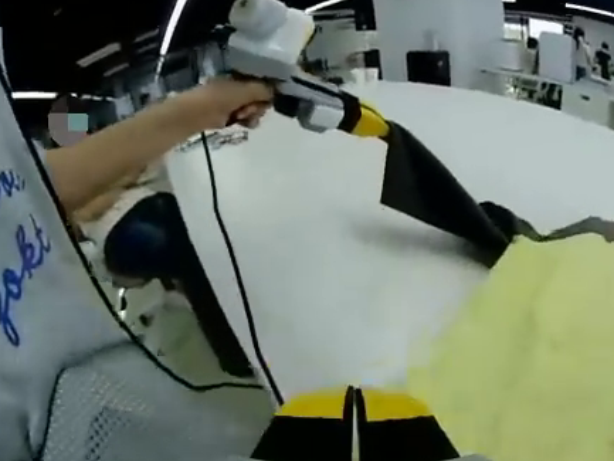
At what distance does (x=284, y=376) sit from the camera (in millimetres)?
224

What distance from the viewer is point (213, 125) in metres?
0.268

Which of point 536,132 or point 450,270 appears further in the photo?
point 536,132

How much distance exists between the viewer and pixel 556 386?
0.140 metres

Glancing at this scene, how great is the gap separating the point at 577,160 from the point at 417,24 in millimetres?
2638

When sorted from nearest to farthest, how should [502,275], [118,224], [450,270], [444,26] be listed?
[502,275] → [450,270] → [118,224] → [444,26]

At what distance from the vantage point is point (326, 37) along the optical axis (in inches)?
192.14

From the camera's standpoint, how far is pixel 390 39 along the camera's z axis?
2594 millimetres

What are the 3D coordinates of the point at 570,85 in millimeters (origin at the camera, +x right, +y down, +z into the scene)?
(1813, -1128, 1339)

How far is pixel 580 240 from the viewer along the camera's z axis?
24.9 cm

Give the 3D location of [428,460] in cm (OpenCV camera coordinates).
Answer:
(2.8, 5.8, 5.4)

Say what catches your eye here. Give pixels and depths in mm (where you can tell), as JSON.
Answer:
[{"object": "yellow garment", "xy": [575, 368], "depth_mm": 144}, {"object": "black cable", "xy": [236, 268]}, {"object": "dark sleeve", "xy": [440, 197], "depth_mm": 284}]

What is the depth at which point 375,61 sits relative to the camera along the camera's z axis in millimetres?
3018

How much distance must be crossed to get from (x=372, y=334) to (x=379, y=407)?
0.162 m

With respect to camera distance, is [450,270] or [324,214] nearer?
[450,270]

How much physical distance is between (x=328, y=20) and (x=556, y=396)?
6.120 meters

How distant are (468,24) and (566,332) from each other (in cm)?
294.8

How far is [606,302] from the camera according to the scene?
173mm
